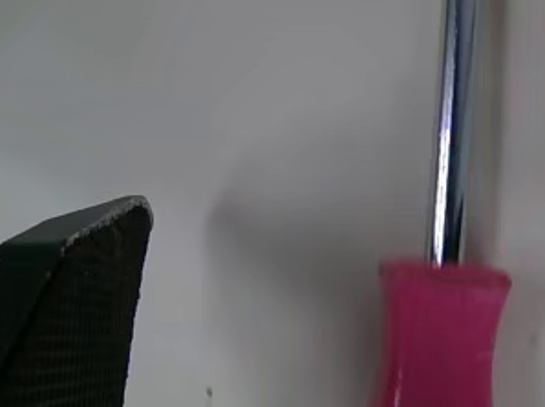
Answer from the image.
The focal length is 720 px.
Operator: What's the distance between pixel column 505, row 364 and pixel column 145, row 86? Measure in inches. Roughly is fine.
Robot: 3
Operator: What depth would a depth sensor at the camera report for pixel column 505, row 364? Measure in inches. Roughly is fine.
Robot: 4
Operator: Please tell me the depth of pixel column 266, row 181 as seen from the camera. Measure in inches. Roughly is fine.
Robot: 4
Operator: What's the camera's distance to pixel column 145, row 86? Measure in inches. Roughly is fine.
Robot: 5
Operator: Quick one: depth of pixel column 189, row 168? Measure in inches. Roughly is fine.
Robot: 5
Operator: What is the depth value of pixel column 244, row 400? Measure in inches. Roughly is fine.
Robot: 4
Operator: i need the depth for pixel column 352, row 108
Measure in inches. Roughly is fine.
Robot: 4
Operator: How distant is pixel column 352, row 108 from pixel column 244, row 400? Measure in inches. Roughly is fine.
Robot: 2
